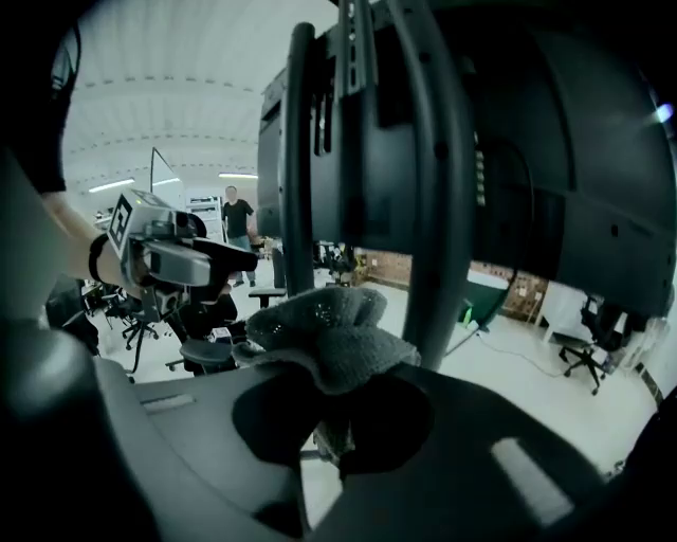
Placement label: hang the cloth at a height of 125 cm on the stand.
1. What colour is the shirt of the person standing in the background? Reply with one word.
Black
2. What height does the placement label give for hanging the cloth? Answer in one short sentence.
The label says to hang the cloth at 125 cm.
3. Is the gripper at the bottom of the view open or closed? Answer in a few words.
Closed on some cloth
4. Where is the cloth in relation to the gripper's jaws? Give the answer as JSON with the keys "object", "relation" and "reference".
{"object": "cloth", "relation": "in", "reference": "gripper jaws"}
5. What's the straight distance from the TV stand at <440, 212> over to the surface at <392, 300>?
approx. 241.5 cm
